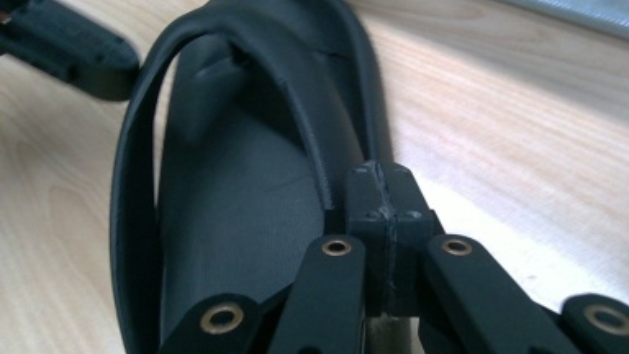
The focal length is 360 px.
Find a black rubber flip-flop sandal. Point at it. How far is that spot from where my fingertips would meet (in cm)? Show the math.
Where the fingertips would meet: at (374, 192), depth ≈ 11.2 cm
Black rubber flip-flop sandal: at (276, 122), depth ≈ 18.0 cm
Ahead = object depth − fingertip depth = 18.0 − 11.2 = 6.8 cm
Right of the fingertips ≈ -4.4 cm
Down from the fingertips ≈ -3.2 cm
Straight-line distance = √(ahead² + right² + down²) = √(6.8² + (-4.4)² + (-3.2)²) = 8.7 cm
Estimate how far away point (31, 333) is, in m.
0.175
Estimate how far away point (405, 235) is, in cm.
8.0
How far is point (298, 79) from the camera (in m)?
0.119
